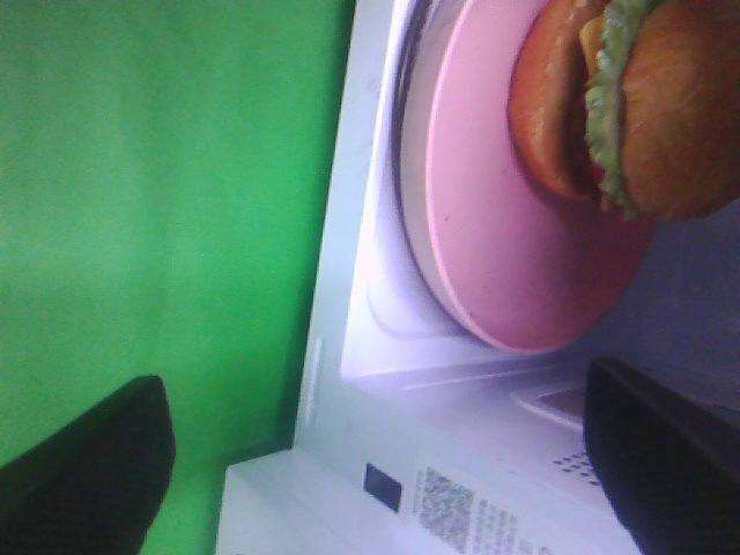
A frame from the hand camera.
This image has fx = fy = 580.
If the gripper had to move its fingertip point to the burger, what x, y, z displacement in centimetres along the camera axes (x forward, y left, z up) would that be?
[11.8, -10.7, 9.3]

